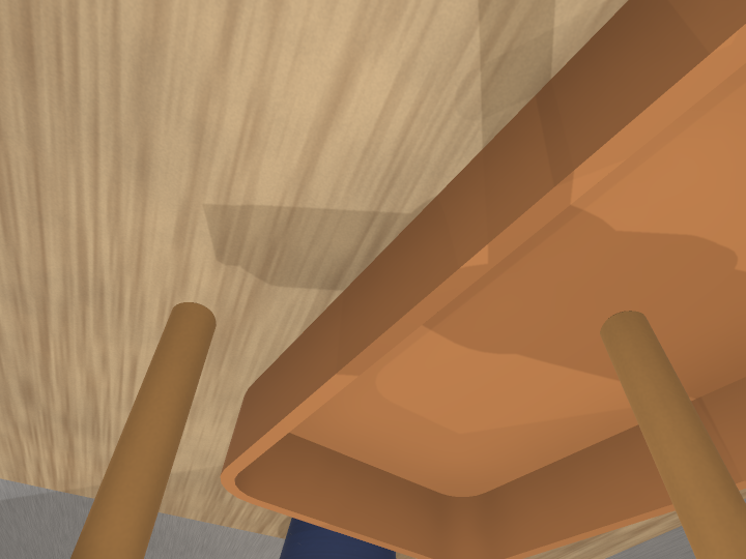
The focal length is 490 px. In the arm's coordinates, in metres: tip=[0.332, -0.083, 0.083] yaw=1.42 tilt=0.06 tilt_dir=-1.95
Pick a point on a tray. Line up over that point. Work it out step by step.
Tray: pixel (522, 345)
Going straight down, the gripper lands at: (409, 318)
Gap right in the picture ≈ 0.043 m
Gap up in the picture ≈ -0.046 m
Picture right, in the arm's axes = (cos(yaw), sin(yaw)) = (cos(1.42), sin(1.42)) = (0.150, 0.989)
Picture up, in the arm's axes = (-sin(yaw), cos(yaw)) = (-0.989, 0.150)
Move = gap right × picture right + gap up × picture up = 0.043 × (0.150, 0.989) + (-0.046) × (-0.989, 0.150) = (0.052, 0.036) m
New position = tip + move = (0.332, -0.083) + (0.052, 0.036) = (0.384, -0.047) m
Length of the move = √(0.052² + 0.036²) = 0.063 m
Lined up before moving (within 0.02 m)? 0.063 ≥ 0.02, so no
